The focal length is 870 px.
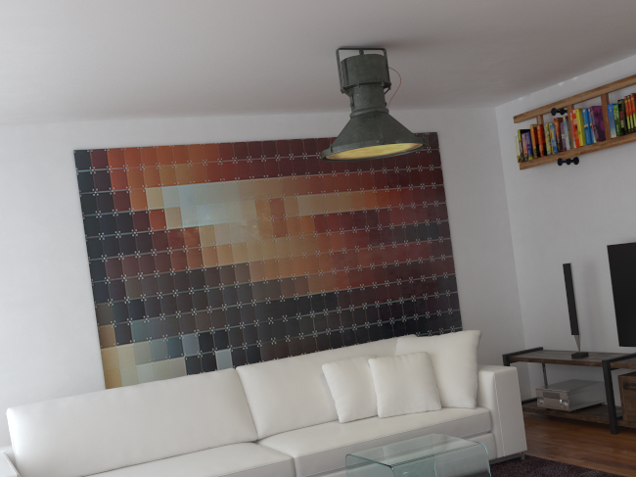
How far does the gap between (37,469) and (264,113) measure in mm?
2853

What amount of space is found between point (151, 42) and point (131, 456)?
2.24 meters

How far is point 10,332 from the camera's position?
5507mm

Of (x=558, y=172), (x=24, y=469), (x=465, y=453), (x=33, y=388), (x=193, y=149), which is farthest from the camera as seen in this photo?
(x=558, y=172)

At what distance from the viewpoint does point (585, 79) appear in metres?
6.14

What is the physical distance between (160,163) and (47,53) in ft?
6.09

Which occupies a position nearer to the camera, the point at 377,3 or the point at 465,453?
the point at 377,3

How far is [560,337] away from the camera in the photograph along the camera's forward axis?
6657mm

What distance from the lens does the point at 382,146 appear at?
4518mm

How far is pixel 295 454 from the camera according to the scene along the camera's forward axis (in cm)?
468

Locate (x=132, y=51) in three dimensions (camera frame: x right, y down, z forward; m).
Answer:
(-0.88, -0.89, 4.27)

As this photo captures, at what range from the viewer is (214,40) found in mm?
4244

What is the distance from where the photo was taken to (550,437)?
5857mm

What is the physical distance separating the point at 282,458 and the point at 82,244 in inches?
80.9

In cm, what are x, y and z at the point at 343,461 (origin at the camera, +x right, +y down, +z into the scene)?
(14, 124, 477)

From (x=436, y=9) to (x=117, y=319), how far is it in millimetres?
2961

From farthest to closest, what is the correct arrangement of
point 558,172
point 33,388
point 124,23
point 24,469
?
point 558,172 → point 33,388 → point 24,469 → point 124,23

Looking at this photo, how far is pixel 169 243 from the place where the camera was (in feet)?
19.5

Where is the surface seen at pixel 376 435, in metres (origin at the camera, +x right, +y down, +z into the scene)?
(0.33, 1.12, 4.88)

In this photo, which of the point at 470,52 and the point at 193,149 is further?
the point at 193,149

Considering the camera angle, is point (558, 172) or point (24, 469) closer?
point (24, 469)

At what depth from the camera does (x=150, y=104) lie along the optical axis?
5.51m

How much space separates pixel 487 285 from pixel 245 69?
305 cm
